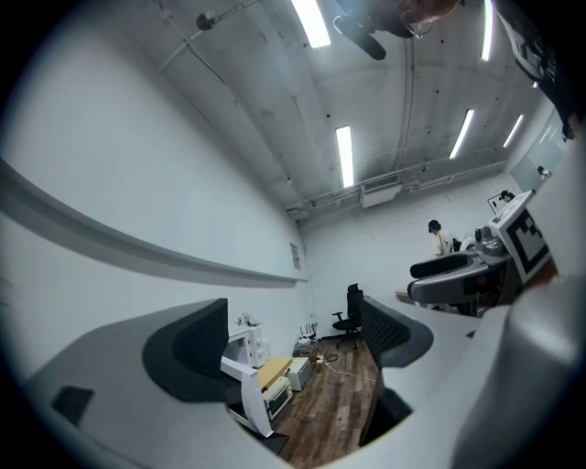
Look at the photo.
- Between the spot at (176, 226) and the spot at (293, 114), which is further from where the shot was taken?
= spot at (293, 114)
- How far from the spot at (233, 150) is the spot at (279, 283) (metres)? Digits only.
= 2.29
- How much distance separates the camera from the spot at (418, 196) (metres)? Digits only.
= 3.26
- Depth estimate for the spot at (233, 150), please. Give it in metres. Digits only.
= 1.84
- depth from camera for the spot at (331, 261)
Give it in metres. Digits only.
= 3.63
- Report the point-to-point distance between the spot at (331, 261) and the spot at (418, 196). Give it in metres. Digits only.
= 3.32
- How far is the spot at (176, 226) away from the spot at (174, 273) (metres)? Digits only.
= 0.34
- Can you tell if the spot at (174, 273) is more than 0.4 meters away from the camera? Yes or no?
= Yes
